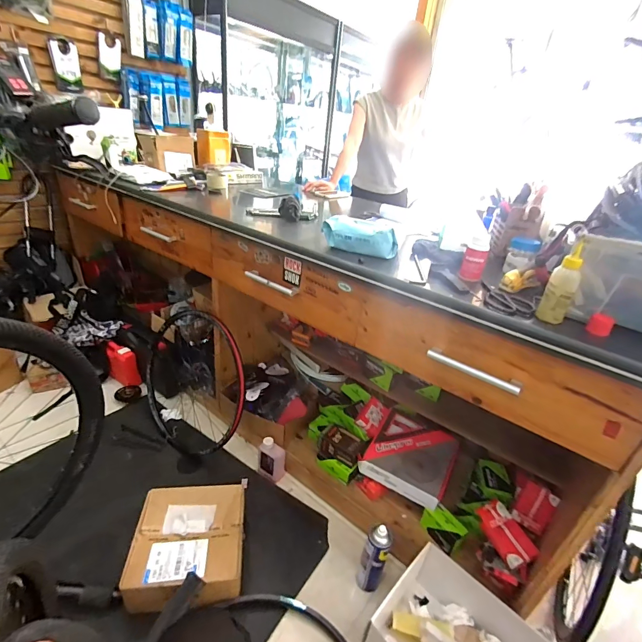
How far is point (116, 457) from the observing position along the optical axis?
4.269 feet

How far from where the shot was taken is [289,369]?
60.37 inches

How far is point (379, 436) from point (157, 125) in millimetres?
2031

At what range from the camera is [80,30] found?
1735mm

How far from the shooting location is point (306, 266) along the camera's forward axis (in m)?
0.934

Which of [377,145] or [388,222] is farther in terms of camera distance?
[377,145]

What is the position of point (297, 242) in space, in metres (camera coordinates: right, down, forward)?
(-0.073, -0.249, 1.144)

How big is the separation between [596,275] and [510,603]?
834mm

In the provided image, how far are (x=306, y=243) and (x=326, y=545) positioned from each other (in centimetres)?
93.2

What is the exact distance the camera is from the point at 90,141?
1.709 meters

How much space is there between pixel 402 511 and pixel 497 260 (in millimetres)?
799

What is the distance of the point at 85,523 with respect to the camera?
1.165 metres

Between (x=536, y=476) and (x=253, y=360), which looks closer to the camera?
(x=536, y=476)

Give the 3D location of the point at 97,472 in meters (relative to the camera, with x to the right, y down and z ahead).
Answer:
(-0.769, 0.523, 1.247)

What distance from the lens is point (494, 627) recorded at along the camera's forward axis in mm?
899

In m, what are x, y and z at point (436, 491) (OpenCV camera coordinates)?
(0.342, 0.506, 1.071)

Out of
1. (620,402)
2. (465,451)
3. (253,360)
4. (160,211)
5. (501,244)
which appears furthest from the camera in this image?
(253,360)

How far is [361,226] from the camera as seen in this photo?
0.863 meters

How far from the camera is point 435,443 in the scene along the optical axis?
1.166 metres

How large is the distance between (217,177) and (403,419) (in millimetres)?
1212

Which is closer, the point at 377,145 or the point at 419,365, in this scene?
the point at 419,365

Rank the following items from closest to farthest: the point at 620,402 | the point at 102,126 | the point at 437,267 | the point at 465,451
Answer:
1. the point at 620,402
2. the point at 437,267
3. the point at 465,451
4. the point at 102,126

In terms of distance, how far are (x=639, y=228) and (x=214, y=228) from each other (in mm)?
1029
